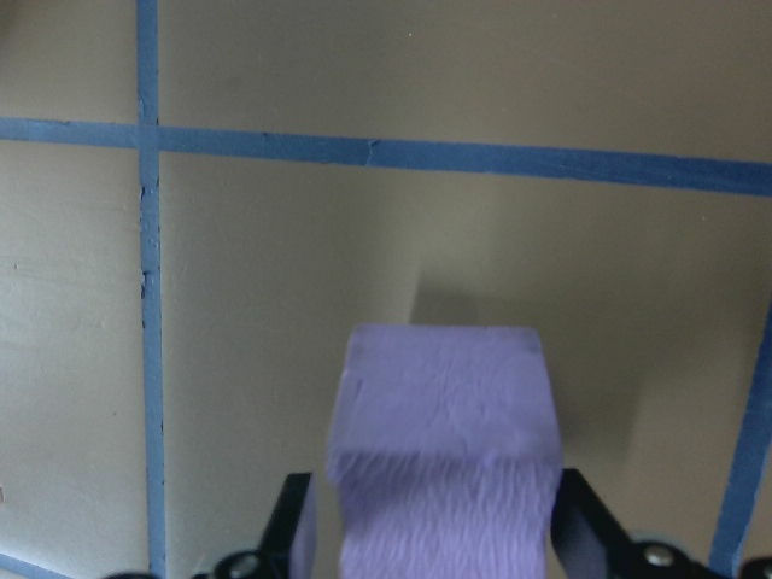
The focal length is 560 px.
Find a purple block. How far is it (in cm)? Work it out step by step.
Pixel: (443, 461)
Opposite edges: (329, 452), (560, 452)
Apparent size = 560 - 329 = 231 px
Real size: about 5.6 cm
Depth = focal length * real size / apparent size = 560 * 5.6 / 231 = 13.6 cm
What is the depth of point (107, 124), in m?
0.231
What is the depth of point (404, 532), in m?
0.143
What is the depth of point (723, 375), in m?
0.182
